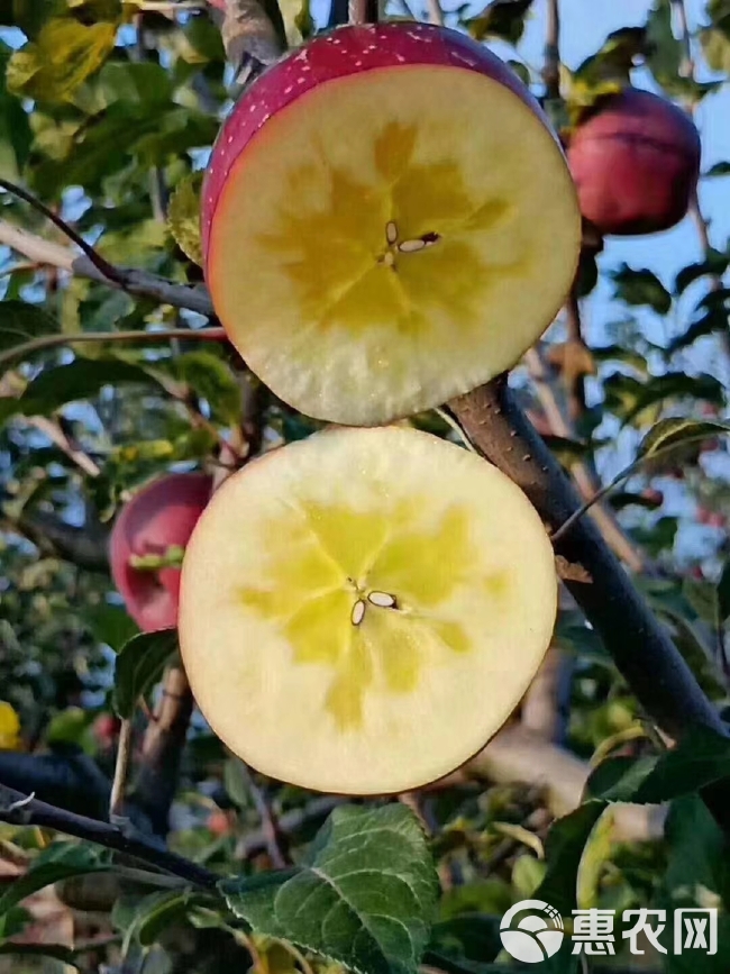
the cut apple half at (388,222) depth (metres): 0.431
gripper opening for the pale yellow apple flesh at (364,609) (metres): 0.089
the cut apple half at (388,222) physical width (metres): 0.086
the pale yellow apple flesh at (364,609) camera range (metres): 0.467
